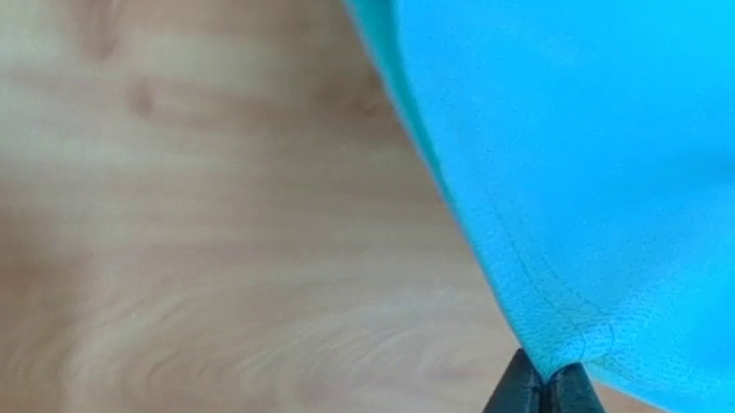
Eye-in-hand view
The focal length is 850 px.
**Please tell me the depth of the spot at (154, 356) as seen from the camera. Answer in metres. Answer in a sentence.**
The camera is separated from the spot at (154, 356) by 0.308 m.

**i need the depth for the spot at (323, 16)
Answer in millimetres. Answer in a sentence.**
From the viewpoint of this photo, the spot at (323, 16) is 310 mm away.

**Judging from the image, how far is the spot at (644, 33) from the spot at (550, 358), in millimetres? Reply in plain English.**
Straight-line distance, the spot at (644, 33) to the spot at (550, 358): 205 mm.

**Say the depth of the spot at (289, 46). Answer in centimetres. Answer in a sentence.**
In camera coordinates, the spot at (289, 46) has a depth of 30.9 cm.

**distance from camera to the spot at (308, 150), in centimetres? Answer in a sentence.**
From the viewpoint of this photo, the spot at (308, 150) is 31.3 cm away.

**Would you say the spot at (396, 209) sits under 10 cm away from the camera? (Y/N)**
N

